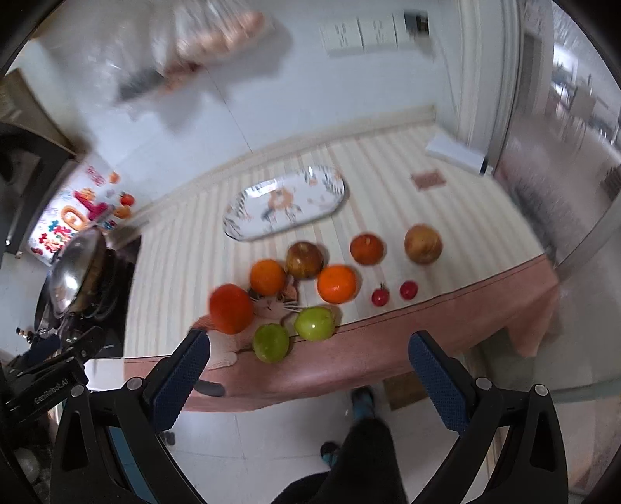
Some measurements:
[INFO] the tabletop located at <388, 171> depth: 50cm
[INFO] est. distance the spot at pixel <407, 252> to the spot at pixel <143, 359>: 60cm
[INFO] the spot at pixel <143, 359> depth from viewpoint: 43cm
